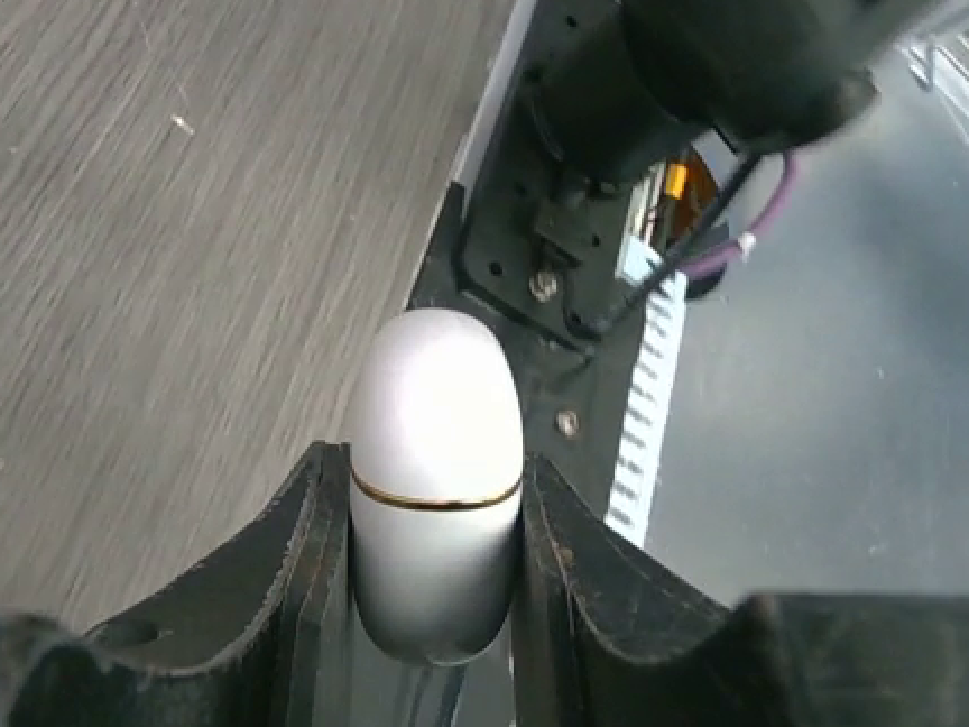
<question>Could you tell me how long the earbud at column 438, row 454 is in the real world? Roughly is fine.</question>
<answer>5 cm</answer>
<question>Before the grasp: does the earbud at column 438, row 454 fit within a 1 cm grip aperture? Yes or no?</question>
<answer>No</answer>
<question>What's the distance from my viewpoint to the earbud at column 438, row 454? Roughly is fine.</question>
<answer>11 cm</answer>
